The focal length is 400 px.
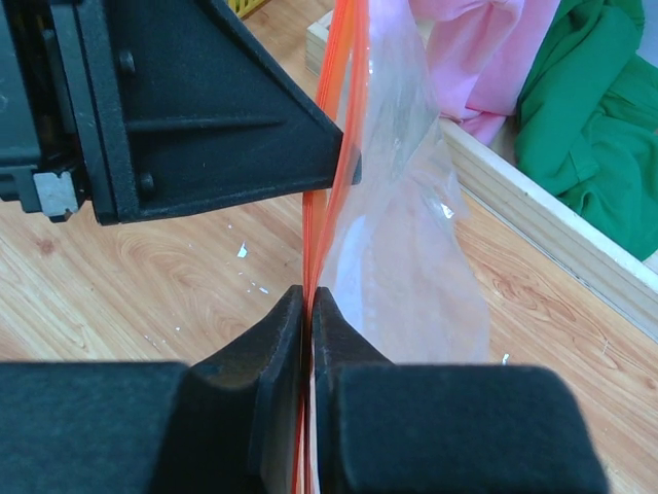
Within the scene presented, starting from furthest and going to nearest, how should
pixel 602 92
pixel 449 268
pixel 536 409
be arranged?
pixel 602 92, pixel 449 268, pixel 536 409

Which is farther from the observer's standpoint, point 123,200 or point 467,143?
point 467,143

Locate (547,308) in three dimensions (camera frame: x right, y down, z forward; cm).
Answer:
(20.7, 6.0, 37.1)

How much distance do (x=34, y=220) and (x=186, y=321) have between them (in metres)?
0.173

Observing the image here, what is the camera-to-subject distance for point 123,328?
1.090ft

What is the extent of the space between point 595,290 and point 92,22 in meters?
0.434

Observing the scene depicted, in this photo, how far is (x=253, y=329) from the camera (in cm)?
9.9

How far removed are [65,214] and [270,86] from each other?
0.219 feet

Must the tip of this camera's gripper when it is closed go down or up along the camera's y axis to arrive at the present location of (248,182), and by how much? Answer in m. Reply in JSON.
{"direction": "up", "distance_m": 0.039}

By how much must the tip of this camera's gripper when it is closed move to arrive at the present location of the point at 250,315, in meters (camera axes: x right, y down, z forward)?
(-0.059, 0.042, 0.196)

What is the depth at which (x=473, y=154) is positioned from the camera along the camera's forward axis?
1.213ft

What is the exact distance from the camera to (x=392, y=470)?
0.093 feet

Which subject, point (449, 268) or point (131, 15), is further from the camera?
point (449, 268)

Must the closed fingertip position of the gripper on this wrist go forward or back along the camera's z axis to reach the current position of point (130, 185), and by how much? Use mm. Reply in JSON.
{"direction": "back", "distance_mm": 49}

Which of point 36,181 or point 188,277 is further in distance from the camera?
point 188,277

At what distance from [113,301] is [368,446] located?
0.362 m

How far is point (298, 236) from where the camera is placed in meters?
0.377

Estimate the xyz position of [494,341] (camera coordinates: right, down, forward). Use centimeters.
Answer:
(15.0, 8.6, 35.5)

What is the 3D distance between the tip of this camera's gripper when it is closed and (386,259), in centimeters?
21.6

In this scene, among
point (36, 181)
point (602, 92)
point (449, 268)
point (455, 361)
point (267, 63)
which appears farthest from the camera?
point (602, 92)

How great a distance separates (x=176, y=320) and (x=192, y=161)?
0.838 feet

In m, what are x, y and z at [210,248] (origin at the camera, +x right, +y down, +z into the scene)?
(-0.106, 0.004, 0.365)

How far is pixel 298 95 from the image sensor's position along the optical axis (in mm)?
125

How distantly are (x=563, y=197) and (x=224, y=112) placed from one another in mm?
367

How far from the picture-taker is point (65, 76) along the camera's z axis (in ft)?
0.295

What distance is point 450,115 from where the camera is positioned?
36.3cm

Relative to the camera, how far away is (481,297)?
369 millimetres
